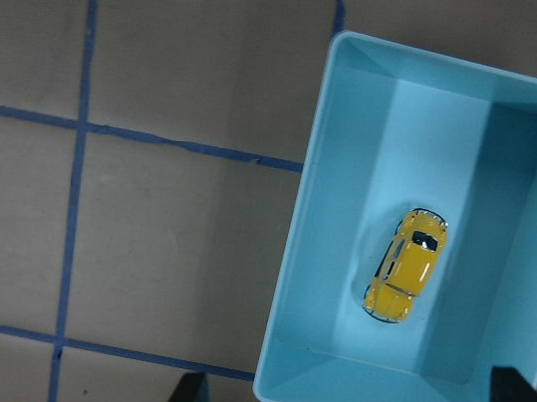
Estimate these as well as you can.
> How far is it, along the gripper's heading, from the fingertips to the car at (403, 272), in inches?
Roughly 11.3 in ahead of the tips.
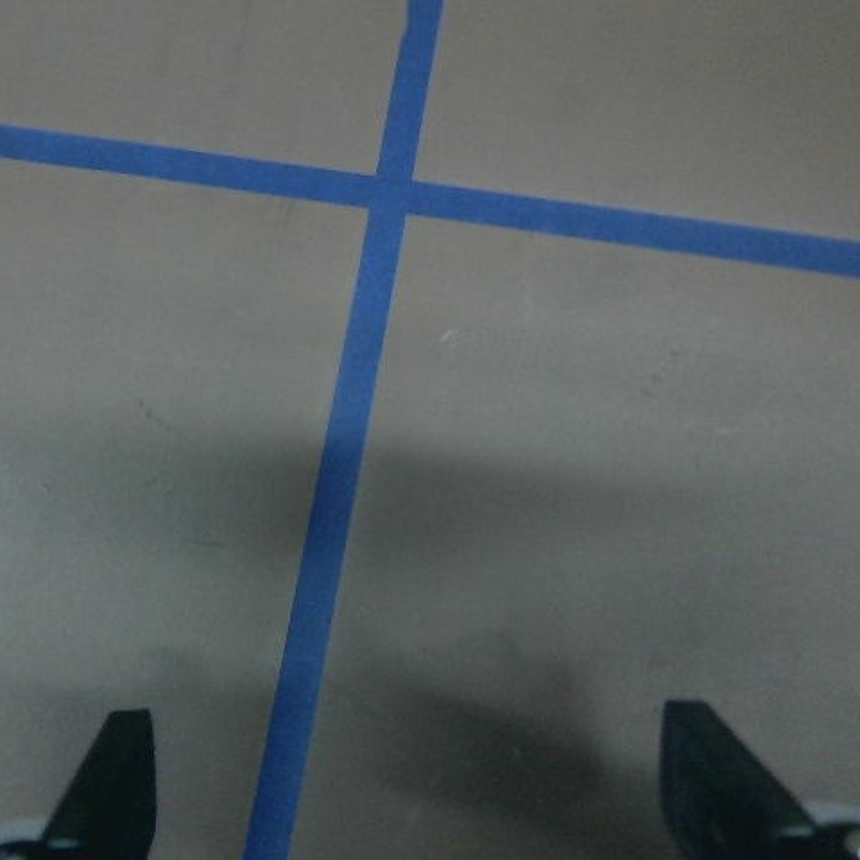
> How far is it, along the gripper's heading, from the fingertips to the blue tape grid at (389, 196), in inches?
Roughly 3.1 in ahead of the tips.
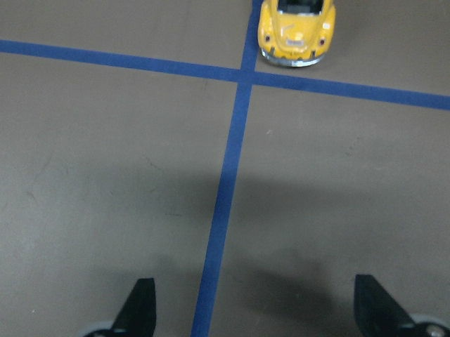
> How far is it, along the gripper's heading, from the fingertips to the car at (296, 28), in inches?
Roughly 2.2 in ahead of the tips.
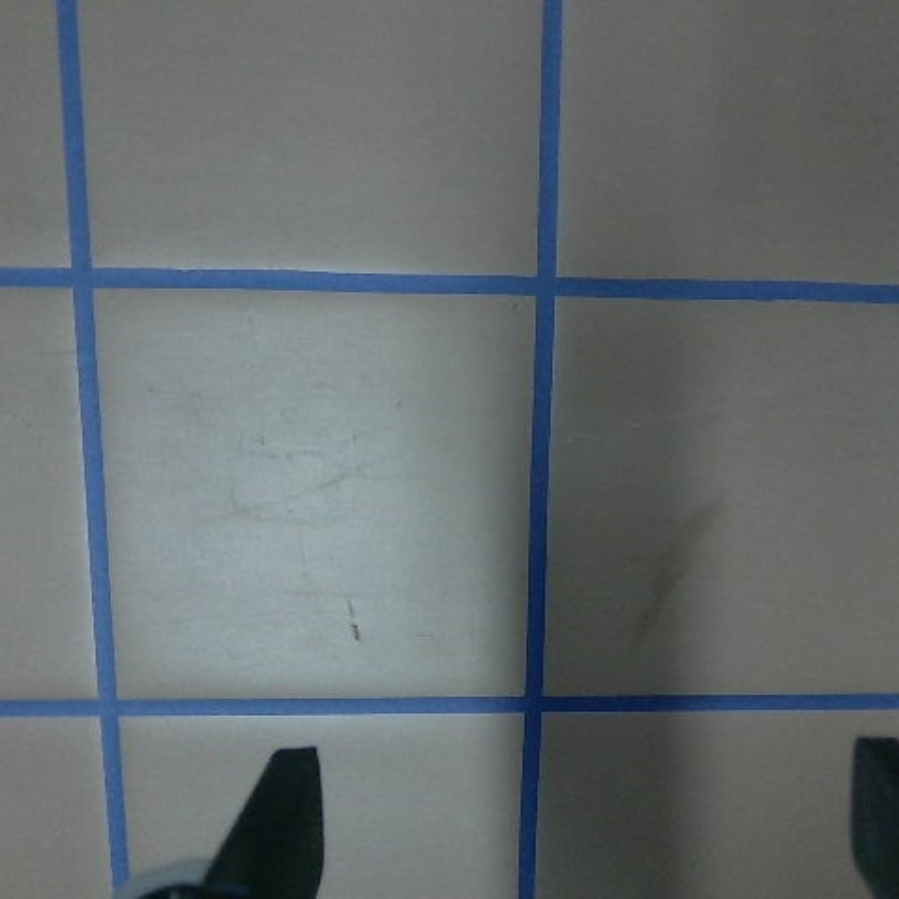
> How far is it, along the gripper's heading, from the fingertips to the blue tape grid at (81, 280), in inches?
Roughly 12.0 in ahead of the tips.
